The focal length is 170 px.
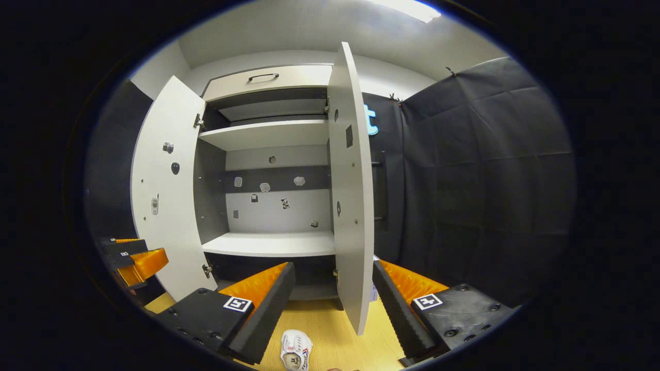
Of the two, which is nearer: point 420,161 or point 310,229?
point 310,229

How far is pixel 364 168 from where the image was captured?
0.22m

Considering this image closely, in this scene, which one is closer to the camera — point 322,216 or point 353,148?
point 353,148

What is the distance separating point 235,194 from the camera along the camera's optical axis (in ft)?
2.23

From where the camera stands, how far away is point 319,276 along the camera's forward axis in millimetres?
588

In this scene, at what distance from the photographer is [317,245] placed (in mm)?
513

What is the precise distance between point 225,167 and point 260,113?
0.33 m

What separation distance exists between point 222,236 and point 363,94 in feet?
4.50

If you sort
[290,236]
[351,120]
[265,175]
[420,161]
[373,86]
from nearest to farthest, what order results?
[351,120]
[290,236]
[265,175]
[420,161]
[373,86]

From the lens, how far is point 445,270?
66.7 cm

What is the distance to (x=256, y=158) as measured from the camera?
2.298ft

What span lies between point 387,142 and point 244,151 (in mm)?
895

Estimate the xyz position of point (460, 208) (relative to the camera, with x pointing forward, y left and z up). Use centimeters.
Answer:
(65.7, -68.2, -11.2)

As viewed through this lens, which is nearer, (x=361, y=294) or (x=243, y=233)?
(x=361, y=294)

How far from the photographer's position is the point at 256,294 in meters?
0.08

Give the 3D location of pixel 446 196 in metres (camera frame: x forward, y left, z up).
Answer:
(0.757, -0.649, -0.045)

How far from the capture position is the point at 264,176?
0.70 m

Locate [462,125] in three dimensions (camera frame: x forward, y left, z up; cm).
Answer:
(60.5, -71.7, 39.2)

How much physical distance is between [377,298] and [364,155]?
64.9cm

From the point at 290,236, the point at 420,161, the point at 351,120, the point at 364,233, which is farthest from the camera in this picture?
the point at 420,161

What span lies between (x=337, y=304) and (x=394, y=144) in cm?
111.7

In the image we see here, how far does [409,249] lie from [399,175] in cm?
59.6

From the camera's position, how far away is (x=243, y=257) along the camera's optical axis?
0.69 m
